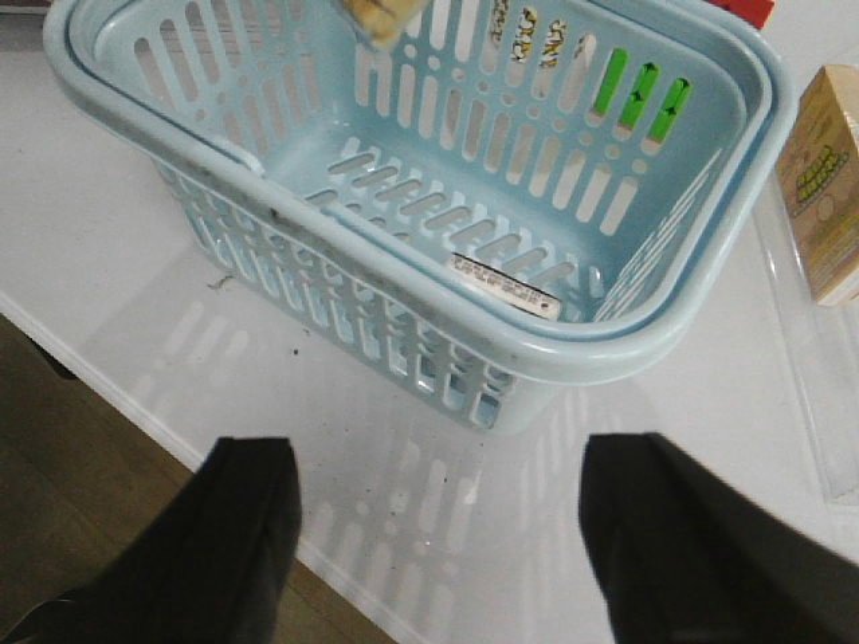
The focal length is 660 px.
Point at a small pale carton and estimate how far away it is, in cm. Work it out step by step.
Pixel: (819, 161)
Edges: (817, 75), (817, 301)
Span in the image = 301 - 75 = 226 px
True span ≈ 16.4 cm
Distance = focal length * true span / span in the image = 660 * 16.4 / 226 = 47.9 cm
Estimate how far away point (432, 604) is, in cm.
36.2
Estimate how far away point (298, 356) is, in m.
0.43
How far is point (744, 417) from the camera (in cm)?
42.9
